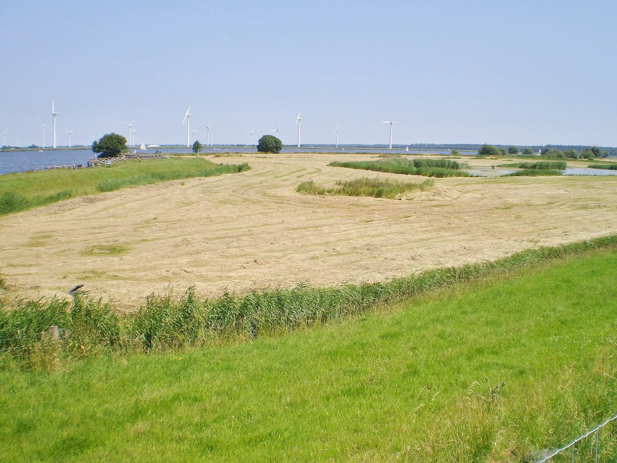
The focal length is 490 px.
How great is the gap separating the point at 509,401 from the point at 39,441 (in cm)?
565

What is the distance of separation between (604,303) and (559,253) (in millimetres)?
8121

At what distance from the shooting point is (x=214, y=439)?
18.2 feet

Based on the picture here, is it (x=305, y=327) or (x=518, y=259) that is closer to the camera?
(x=305, y=327)

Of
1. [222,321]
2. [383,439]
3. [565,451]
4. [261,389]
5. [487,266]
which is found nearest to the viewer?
[565,451]

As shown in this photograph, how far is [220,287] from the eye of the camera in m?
14.8

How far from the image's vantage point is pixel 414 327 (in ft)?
33.1

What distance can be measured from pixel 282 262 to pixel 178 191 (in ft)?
70.8

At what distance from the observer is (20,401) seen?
6363 mm

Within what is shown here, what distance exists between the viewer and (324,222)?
26.1 m

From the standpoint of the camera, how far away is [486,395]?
634 centimetres

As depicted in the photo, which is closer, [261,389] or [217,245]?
[261,389]

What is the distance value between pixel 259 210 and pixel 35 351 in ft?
71.7

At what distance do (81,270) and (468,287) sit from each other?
41.0 ft

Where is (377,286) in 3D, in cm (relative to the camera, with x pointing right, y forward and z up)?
(195, 1377, -156)

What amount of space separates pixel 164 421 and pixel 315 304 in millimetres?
6525

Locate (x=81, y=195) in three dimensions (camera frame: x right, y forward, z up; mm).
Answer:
(-15341, 32812, 2433)

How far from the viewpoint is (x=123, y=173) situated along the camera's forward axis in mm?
41031

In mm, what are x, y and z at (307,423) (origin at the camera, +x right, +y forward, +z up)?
(-17, 5938, -2349)

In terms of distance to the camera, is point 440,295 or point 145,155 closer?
point 440,295

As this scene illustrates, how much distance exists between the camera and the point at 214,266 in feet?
56.7

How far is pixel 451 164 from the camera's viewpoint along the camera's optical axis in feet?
218

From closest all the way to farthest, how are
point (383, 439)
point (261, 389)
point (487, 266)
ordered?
point (383, 439) < point (261, 389) < point (487, 266)
